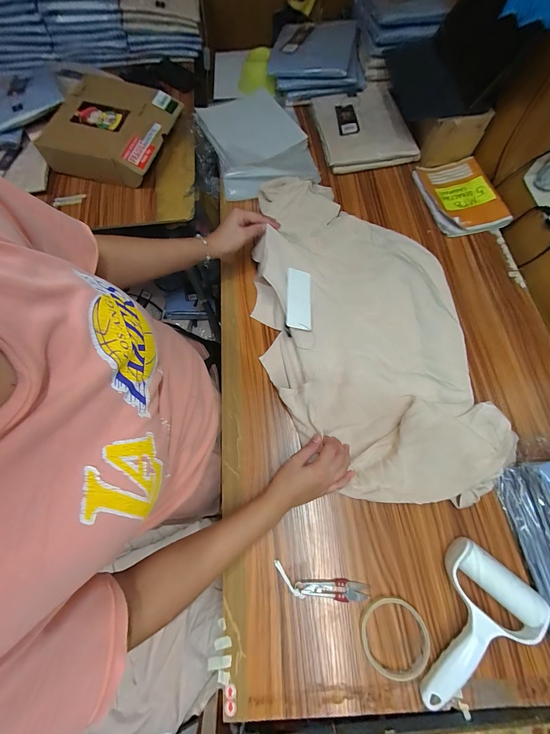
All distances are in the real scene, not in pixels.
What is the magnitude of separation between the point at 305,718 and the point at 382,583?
0.593 feet

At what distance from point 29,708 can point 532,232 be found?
3.038ft

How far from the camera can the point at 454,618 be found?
15.39 inches

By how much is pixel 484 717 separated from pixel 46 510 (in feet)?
1.87

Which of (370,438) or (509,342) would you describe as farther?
(509,342)

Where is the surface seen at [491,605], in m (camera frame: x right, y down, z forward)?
(0.293, 0.325, 0.405)

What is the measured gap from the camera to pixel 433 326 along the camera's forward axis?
541mm

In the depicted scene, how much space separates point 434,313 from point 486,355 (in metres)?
0.13

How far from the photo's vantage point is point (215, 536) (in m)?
0.38

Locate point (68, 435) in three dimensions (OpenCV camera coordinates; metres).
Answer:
(-0.143, 0.048, 0.200)

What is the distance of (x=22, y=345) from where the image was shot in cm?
17.9

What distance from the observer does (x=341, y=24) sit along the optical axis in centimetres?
82.9

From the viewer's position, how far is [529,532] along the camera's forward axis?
0.40m

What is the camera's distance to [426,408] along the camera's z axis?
1.538 feet

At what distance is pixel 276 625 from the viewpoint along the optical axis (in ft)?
1.31

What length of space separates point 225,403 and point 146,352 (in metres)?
0.28

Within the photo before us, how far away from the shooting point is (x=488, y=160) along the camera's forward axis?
2.221 feet

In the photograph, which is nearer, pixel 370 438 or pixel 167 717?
pixel 370 438

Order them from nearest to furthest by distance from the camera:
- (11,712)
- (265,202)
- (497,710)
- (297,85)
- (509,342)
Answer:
1. (11,712)
2. (497,710)
3. (509,342)
4. (265,202)
5. (297,85)

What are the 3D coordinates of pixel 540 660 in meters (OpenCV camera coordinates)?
(0.348, 0.386, 0.393)

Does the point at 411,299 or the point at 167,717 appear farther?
the point at 167,717

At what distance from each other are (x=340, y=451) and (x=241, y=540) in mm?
189

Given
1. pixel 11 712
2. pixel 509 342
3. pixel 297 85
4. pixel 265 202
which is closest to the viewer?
pixel 11 712
